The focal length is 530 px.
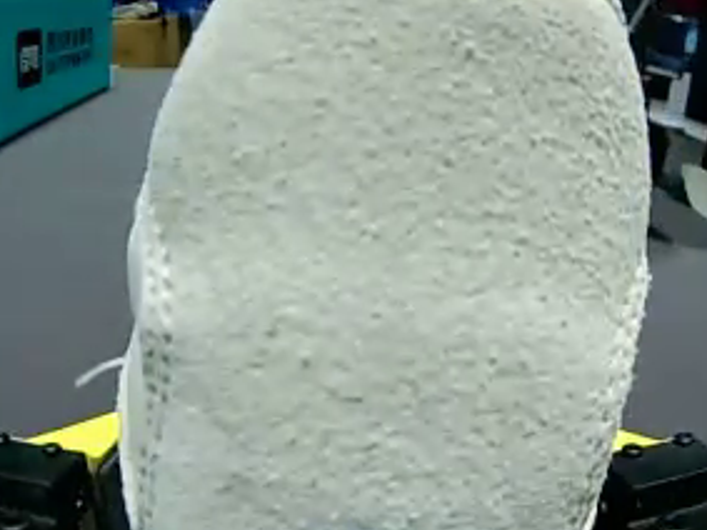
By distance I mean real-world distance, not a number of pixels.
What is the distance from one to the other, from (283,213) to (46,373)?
0.15 meters

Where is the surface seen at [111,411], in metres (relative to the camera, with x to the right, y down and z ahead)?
(-0.074, 0.046, 0.147)

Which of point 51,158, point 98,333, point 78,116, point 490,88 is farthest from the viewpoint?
point 78,116

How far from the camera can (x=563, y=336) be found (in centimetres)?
5.1

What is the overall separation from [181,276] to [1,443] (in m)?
0.05

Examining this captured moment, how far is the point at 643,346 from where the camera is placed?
0.20 meters

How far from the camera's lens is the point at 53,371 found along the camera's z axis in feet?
0.52

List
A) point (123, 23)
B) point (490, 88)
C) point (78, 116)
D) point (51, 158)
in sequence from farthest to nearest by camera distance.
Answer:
point (123, 23) > point (78, 116) > point (51, 158) > point (490, 88)

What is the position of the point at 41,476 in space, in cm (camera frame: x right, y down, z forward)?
(-4.5, 3.1, 6.2)

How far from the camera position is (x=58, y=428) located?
0.14m

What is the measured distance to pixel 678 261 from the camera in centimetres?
29.3

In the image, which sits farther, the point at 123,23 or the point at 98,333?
the point at 123,23

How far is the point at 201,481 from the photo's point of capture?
51 millimetres

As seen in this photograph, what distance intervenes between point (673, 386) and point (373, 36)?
0.19 meters

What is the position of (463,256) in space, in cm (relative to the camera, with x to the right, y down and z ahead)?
(1.1, -0.1, 5.1)

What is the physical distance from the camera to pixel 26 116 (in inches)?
16.53

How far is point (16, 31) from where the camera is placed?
0.37 meters

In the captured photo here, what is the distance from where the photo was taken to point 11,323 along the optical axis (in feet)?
0.58

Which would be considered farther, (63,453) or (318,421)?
(63,453)

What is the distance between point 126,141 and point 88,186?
11.9 cm

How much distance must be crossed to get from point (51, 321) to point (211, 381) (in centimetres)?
16.8

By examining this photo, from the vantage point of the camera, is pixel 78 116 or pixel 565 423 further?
pixel 78 116

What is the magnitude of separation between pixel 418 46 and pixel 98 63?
68.9 centimetres
